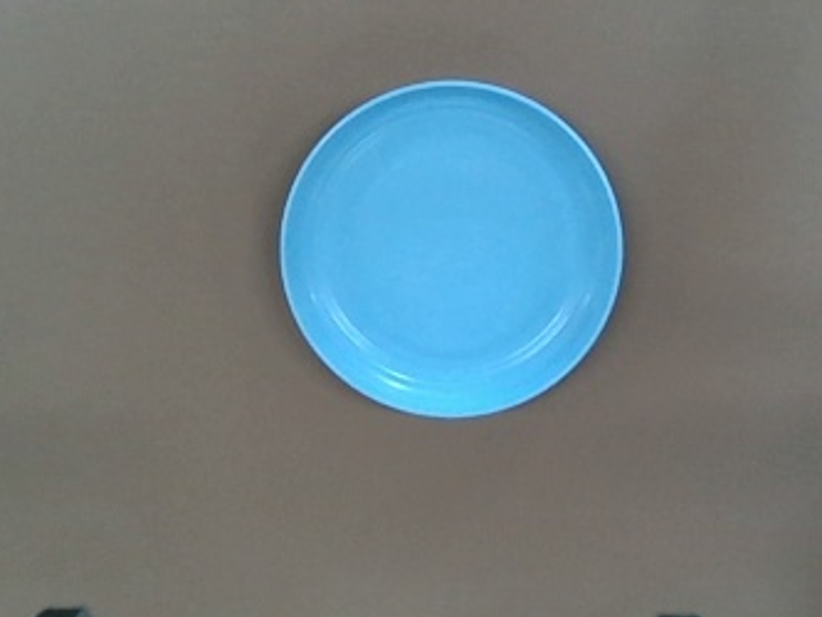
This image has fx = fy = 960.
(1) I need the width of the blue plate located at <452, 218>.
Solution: about 7.8 inches
